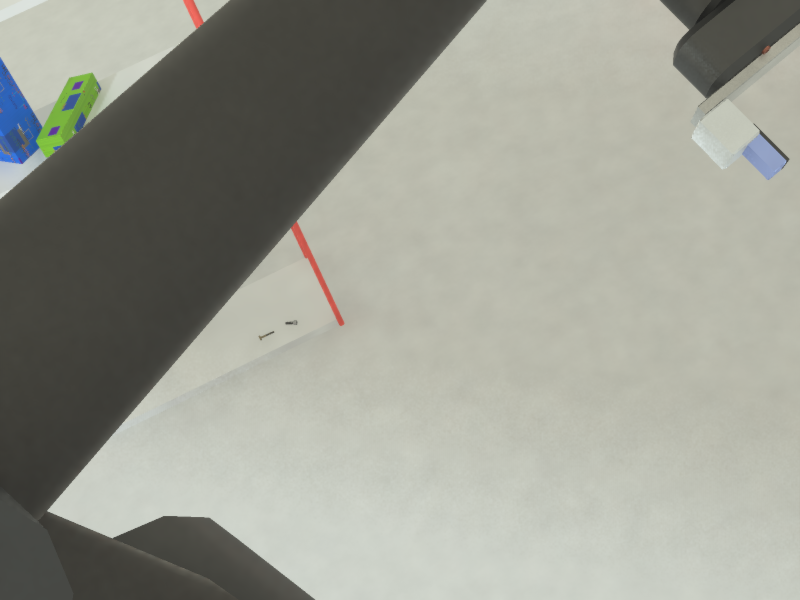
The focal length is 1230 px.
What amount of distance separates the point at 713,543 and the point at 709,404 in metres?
0.26

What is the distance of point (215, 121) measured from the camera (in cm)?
39.9

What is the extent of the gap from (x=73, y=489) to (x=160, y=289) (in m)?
1.98

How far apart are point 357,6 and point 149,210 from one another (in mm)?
133

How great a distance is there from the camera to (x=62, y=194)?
0.36 metres

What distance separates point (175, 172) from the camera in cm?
38.2

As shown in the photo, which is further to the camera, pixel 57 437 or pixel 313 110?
pixel 313 110

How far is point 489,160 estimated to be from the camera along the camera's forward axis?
2.59 m

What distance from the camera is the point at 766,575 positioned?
169.2 cm

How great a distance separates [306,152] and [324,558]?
5.235 ft

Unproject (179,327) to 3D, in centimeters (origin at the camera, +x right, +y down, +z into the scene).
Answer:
(-6.8, 0.8, 37.8)

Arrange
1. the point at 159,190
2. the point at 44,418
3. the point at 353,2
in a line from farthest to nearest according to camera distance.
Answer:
the point at 353,2, the point at 159,190, the point at 44,418

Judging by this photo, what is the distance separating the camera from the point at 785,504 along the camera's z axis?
176.4cm

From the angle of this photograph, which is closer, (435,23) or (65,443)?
(65,443)

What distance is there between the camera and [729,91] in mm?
601

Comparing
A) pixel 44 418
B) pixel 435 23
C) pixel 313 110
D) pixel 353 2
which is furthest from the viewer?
pixel 435 23

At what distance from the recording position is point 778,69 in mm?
2514

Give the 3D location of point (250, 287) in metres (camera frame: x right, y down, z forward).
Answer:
(-0.303, -0.025, 2.497)

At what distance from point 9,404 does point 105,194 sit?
0.07m

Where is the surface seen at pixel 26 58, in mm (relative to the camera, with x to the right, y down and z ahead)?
(-1115, -721, 3682)

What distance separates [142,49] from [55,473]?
329.7 cm

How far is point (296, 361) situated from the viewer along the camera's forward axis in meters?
2.31
